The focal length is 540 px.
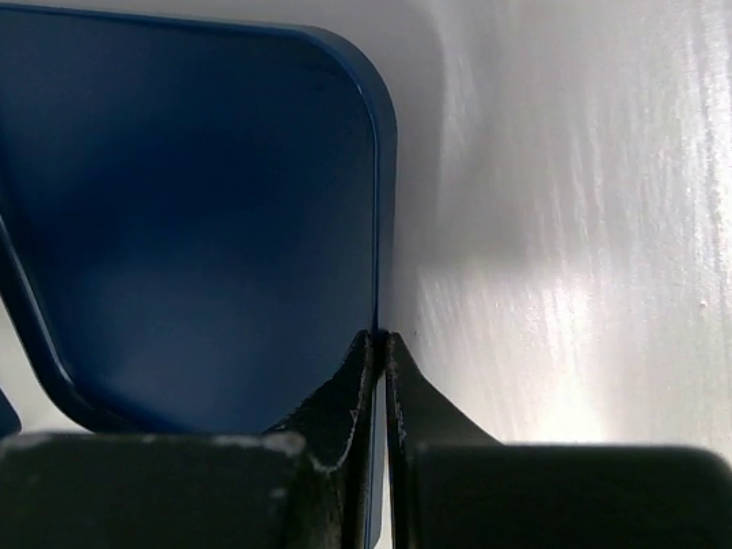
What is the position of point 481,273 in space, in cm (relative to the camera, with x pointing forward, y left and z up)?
(16.3, -3.6, 0.0)

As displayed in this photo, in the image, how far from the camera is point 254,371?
0.656ft

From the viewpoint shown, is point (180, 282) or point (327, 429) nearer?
point (327, 429)

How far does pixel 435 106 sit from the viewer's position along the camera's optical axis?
5.67 inches

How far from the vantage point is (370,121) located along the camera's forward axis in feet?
0.421

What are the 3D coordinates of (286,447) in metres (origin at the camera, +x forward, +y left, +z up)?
(0.036, 0.005, -0.012)

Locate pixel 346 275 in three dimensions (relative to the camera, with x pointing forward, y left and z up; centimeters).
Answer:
(15.7, 0.5, 0.0)

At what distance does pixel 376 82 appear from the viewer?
129mm

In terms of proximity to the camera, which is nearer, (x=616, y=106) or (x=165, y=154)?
(x=616, y=106)

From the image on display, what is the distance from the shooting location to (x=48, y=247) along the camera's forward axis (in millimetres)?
223

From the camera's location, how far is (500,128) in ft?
0.460

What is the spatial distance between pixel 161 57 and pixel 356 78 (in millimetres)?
68

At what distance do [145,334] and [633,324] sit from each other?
0.600ft

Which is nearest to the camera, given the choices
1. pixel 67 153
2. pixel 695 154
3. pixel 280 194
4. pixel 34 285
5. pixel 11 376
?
pixel 695 154

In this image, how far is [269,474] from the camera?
3.3 cm

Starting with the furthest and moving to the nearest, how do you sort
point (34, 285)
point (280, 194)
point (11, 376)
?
point (11, 376) → point (34, 285) → point (280, 194)

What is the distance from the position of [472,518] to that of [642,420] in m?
0.161

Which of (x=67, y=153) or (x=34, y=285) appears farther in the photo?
(x=34, y=285)

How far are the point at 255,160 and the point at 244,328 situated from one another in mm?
65

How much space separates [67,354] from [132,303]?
0.232 ft

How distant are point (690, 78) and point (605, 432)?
112mm

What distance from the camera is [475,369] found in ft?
0.596

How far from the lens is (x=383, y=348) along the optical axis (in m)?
0.133
